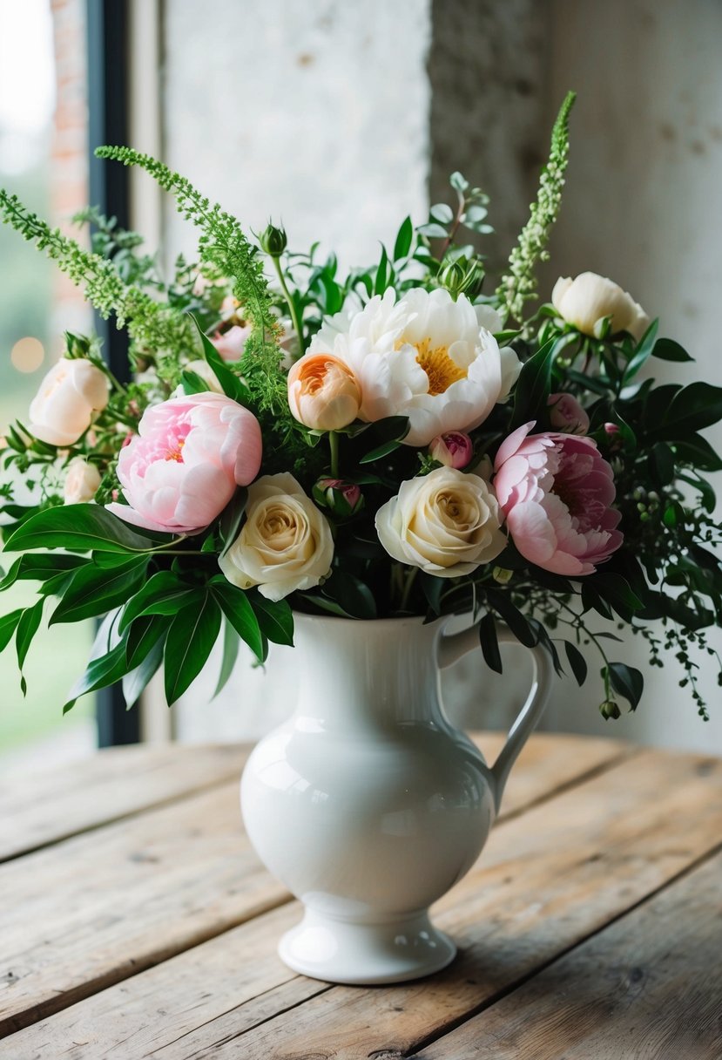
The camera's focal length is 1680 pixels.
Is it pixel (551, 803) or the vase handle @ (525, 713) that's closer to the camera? It's the vase handle @ (525, 713).
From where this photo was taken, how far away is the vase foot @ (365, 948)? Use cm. Depth: 109.2 cm.
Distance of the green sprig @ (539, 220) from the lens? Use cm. It's roughly 106.2 cm from the lens.
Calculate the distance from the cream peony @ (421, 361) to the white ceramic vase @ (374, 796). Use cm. Straight line: 27.2 cm.
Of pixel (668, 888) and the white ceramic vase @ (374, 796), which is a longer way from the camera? Pixel (668, 888), I'd say.
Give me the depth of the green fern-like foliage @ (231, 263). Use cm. 101.4 cm.
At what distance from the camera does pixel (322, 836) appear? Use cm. Roughly 105.4 cm from the viewpoint.
